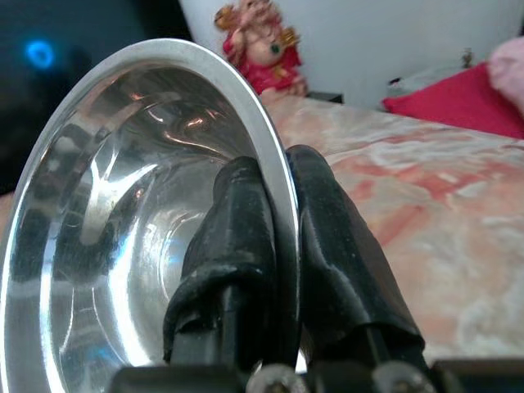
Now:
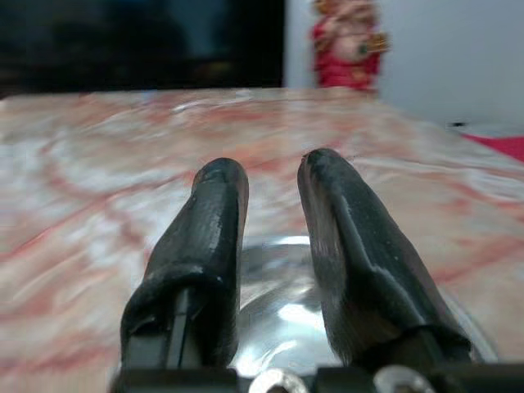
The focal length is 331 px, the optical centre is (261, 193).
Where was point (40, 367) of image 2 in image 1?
out of view
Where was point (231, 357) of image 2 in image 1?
on the gripper
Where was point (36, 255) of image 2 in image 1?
out of view
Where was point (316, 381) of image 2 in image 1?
on the gripper
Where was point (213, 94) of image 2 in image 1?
hidden
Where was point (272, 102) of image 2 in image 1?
hidden
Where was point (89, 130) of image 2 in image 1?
hidden
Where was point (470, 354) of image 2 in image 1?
on the gripper
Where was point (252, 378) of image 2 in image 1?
on the gripper
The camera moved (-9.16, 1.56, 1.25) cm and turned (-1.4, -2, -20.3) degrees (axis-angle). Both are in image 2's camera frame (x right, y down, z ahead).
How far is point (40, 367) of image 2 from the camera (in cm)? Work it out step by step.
Match in image 1: out of view, so can't triangulate
Depth: about 18.6 cm
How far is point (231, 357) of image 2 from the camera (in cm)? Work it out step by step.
Match in image 1: it moves with the camera, so can't triangulate
Depth: about 8.4 cm
